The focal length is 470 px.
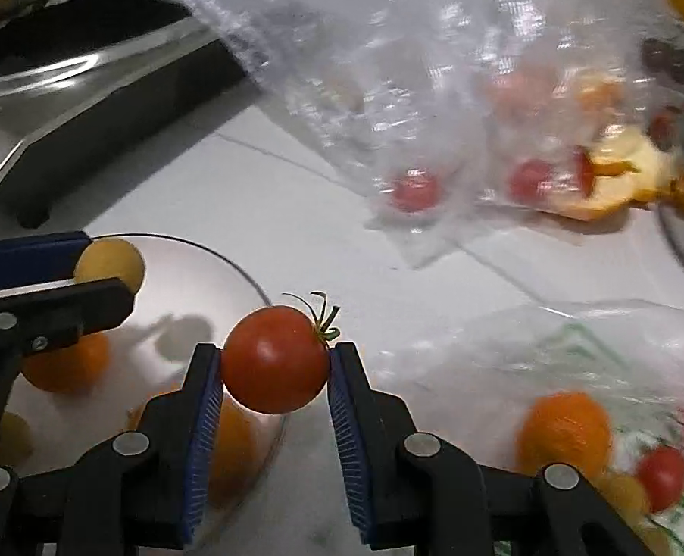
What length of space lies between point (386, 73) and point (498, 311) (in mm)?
143

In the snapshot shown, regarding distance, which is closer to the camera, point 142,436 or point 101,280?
point 142,436

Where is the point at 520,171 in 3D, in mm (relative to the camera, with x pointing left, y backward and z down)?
(-107, -258, -60)

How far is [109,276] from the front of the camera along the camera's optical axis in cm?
15.2

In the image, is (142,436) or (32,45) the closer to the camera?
(142,436)

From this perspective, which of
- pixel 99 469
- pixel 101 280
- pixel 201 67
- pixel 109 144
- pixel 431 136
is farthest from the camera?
pixel 201 67

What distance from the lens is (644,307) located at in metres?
0.163

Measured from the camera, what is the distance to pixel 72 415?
0.571 feet

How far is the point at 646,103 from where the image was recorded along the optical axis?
30.3 cm

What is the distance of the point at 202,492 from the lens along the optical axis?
7.9 centimetres

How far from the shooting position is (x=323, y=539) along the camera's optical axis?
153 mm

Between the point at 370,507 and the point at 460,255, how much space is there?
0.205 meters

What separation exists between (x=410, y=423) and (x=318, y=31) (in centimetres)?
24.4

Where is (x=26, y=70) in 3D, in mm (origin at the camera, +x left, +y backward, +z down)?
(229, -260, -151)

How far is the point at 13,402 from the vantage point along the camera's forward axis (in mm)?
174

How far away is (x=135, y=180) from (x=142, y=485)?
11.40 inches

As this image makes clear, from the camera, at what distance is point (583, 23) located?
0.938ft

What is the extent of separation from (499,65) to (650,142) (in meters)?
0.189

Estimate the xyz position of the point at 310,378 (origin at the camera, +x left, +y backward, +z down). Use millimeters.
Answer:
(7, -116, 25)

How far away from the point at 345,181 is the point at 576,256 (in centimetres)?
15.8

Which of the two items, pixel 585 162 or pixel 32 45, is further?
pixel 32 45

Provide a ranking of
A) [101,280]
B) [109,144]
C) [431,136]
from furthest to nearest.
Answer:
[109,144], [431,136], [101,280]

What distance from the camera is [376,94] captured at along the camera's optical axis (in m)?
0.253
